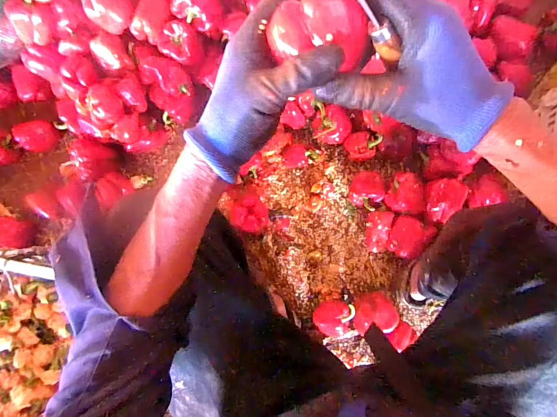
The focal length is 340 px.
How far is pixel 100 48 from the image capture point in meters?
0.727

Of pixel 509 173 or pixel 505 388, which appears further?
pixel 505 388

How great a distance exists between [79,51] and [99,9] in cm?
12.4

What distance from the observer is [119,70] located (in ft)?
2.446

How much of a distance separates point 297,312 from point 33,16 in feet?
2.790

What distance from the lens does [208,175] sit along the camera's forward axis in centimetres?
30.6

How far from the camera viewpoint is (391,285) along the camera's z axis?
0.803 meters

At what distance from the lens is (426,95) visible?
25.4 cm

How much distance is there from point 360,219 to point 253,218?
256 millimetres

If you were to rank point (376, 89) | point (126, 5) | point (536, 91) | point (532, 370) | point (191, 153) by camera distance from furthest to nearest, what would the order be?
point (536, 91) → point (126, 5) → point (532, 370) → point (191, 153) → point (376, 89)

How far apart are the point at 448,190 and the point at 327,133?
28.8cm

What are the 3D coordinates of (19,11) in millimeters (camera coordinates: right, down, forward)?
(-523, -398, 695)

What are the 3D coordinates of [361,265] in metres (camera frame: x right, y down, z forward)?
(0.196, 0.136, 0.812)

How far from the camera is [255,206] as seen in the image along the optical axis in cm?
78.0

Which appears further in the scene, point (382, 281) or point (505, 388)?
point (382, 281)

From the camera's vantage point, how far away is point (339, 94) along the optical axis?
0.274 m

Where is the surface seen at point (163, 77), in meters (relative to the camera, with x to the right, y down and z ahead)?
(-0.252, -0.286, 0.752)

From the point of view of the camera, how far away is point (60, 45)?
734 mm

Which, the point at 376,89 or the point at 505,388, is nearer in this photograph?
the point at 376,89

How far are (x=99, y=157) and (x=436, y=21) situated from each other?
2.647 feet

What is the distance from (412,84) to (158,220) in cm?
23.4

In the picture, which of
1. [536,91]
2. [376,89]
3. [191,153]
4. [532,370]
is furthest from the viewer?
[536,91]

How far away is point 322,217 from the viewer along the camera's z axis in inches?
32.57
